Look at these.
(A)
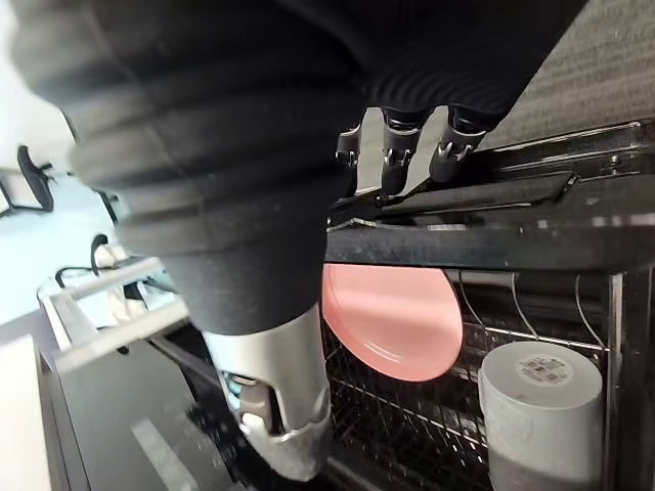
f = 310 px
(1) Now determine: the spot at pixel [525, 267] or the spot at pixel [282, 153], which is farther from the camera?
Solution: the spot at pixel [525, 267]
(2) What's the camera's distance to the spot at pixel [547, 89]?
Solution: 54.0 cm
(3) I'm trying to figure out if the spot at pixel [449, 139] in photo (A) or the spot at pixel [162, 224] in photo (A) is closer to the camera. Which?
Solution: the spot at pixel [162, 224] in photo (A)
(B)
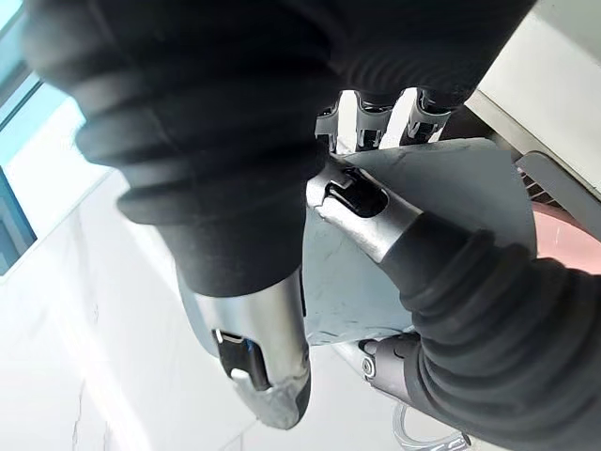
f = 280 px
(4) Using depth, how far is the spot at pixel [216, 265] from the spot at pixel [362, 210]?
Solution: 5.0 cm
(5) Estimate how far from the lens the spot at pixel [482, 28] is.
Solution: 6.4 cm
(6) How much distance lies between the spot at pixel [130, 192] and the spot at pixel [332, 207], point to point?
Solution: 5.9 cm
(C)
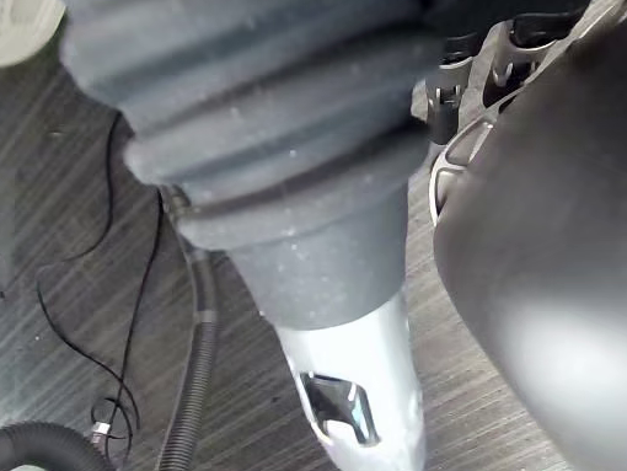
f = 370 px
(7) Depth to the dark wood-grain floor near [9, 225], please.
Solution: 81.0 cm
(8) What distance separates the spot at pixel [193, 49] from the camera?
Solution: 7.0 cm
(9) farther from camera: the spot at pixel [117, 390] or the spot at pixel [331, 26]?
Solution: the spot at pixel [117, 390]
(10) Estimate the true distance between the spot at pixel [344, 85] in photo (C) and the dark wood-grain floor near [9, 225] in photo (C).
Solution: 99.1 cm
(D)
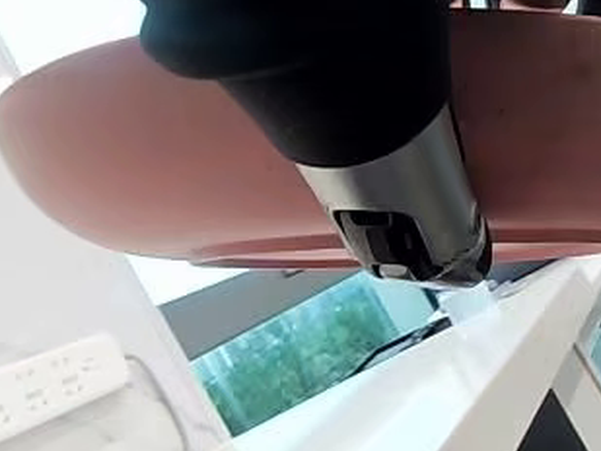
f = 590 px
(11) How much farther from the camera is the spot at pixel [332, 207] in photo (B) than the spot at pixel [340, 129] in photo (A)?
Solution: 3.2 cm
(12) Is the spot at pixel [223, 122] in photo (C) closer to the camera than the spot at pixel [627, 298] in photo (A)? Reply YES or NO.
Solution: YES
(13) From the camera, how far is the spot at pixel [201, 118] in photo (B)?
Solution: 4.6 cm
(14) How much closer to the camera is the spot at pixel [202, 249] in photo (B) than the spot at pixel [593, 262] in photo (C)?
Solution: 5.9 cm
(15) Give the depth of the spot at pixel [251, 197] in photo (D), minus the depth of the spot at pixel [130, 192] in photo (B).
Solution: 5.2 cm
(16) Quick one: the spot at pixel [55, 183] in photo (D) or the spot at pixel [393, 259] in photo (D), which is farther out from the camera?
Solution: the spot at pixel [55, 183] in photo (D)
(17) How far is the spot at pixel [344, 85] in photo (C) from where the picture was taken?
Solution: 7.1 cm
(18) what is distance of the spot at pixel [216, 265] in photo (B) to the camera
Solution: 6.2 cm
